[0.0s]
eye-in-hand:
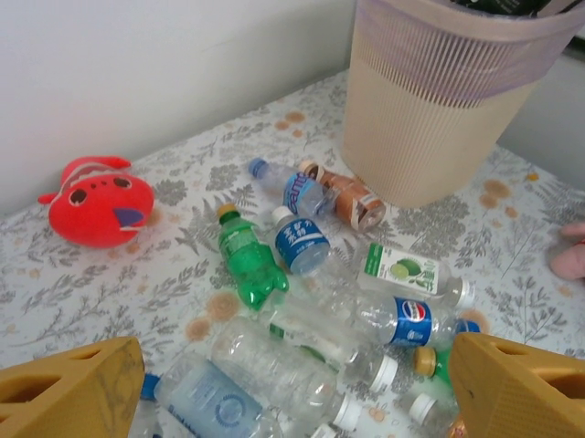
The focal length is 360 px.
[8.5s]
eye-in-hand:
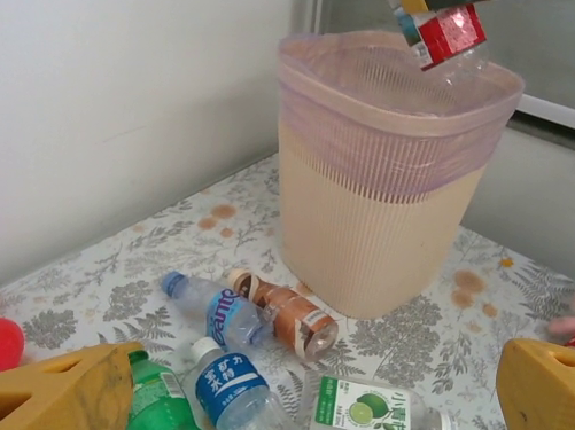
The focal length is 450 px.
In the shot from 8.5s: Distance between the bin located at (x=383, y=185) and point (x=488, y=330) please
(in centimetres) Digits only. 28.3
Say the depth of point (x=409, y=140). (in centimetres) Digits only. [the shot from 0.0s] 49.5
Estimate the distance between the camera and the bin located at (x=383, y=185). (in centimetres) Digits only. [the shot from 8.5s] 45.7
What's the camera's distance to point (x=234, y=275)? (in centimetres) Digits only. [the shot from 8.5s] 60.7
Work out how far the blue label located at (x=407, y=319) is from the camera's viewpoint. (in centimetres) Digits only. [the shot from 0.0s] 40.1
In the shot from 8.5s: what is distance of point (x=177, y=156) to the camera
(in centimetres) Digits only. 79.9
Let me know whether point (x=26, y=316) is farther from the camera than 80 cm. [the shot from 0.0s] no
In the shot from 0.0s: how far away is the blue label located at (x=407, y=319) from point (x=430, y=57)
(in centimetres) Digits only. 29.8
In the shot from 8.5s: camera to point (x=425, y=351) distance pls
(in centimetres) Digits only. 55.9
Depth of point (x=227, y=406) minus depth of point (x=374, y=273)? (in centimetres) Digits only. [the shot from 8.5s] -10.5
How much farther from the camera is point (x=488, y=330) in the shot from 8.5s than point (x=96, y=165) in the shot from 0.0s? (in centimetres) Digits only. 8.9
